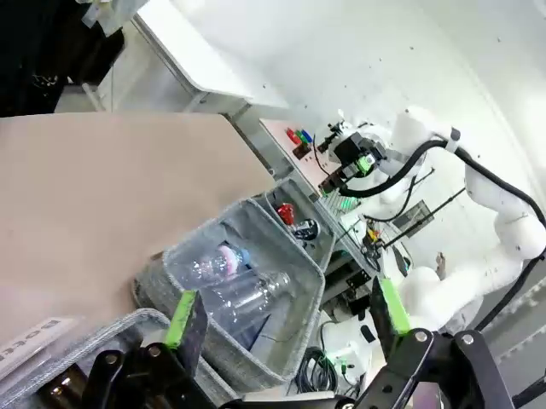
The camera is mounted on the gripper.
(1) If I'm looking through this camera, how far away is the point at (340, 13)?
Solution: 290.2 cm
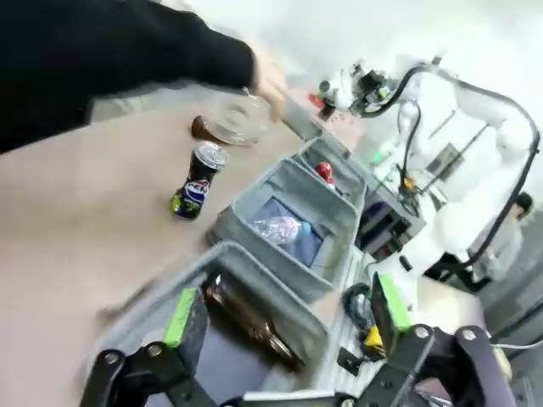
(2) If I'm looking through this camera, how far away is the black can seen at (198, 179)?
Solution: 46.7 cm
